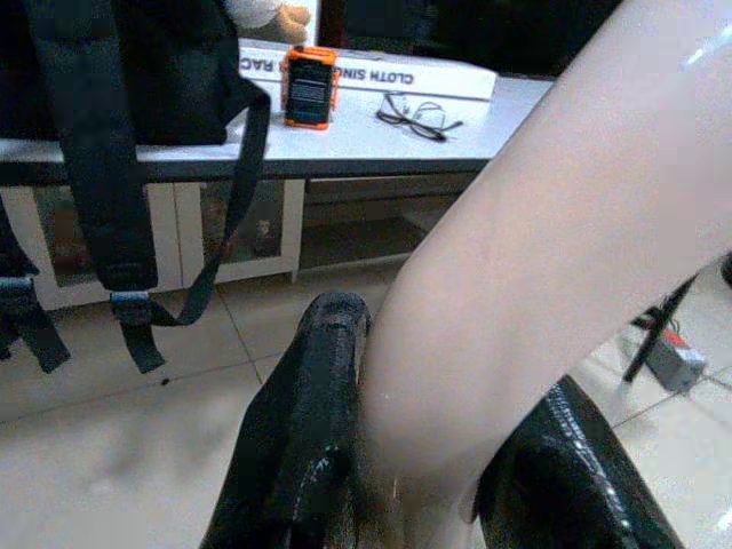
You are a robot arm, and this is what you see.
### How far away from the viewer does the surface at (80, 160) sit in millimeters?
Approximately 296 mm.

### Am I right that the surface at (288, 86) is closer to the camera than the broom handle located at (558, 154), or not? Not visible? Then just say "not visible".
not visible

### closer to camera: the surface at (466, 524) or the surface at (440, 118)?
It's the surface at (466, 524).

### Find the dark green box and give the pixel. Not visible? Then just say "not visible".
not visible

